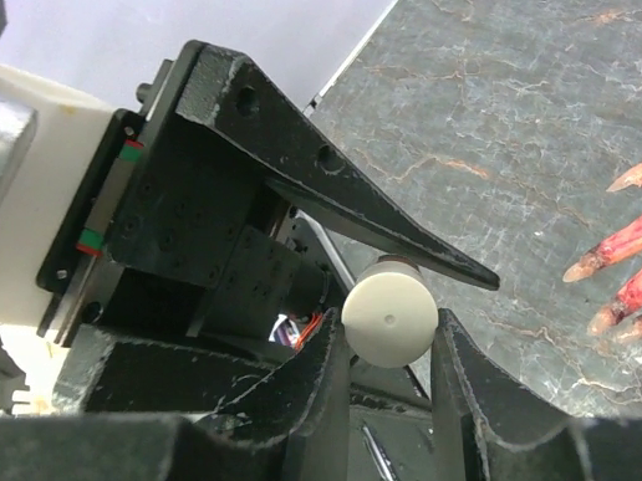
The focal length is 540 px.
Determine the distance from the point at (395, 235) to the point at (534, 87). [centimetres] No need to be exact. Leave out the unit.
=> 36
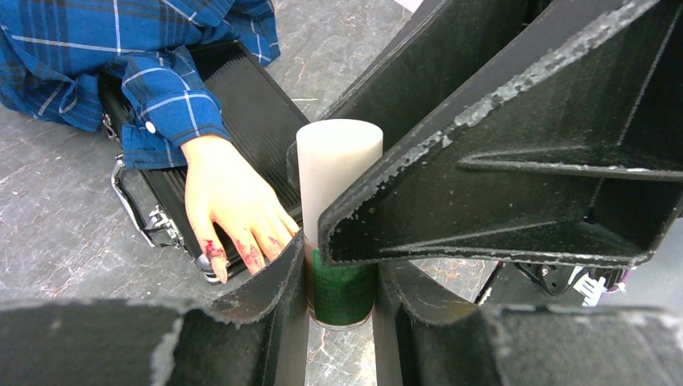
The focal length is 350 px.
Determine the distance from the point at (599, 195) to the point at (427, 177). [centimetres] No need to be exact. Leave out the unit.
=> 5
